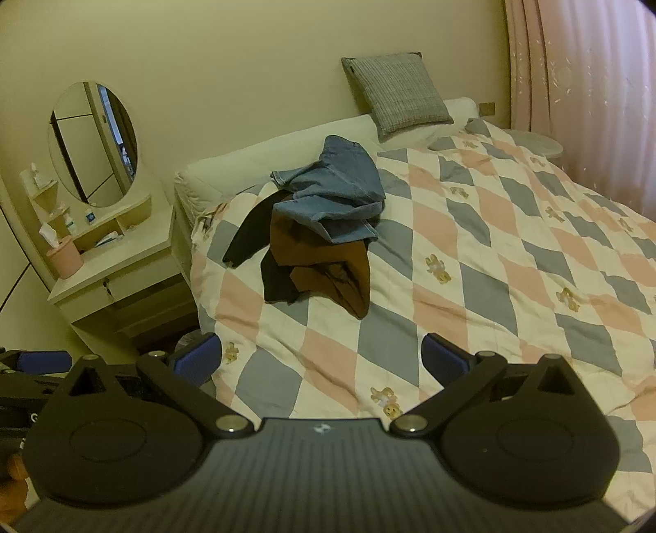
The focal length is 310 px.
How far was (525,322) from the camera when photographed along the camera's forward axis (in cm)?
53.8

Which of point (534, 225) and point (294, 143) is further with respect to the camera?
point (294, 143)

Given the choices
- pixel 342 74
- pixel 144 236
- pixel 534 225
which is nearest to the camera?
pixel 534 225

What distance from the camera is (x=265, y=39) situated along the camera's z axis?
985mm

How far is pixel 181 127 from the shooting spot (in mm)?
1048

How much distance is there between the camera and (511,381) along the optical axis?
7.3 cm

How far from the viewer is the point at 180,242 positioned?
1115 millimetres

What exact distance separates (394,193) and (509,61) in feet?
5.286

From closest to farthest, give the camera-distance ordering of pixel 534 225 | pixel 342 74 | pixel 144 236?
pixel 534 225, pixel 144 236, pixel 342 74

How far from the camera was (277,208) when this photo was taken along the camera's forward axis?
0.721m

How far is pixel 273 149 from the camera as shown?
1098 millimetres

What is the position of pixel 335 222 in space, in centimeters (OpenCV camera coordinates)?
(3.0, -9.1, 69.6)

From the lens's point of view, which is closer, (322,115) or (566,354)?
(566,354)

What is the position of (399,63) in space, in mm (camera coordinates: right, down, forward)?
(348, -903, 1145)

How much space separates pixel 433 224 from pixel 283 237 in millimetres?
383

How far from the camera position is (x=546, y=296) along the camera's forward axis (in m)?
0.573

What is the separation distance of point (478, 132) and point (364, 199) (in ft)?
2.728

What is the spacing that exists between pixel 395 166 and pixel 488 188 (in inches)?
13.08

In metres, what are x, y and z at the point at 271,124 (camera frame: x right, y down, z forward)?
(-0.216, -0.579, 1.186)

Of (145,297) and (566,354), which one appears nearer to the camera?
(566,354)

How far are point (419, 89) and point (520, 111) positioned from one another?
919mm

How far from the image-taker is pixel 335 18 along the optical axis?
101.8 centimetres

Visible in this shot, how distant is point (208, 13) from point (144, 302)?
1294mm
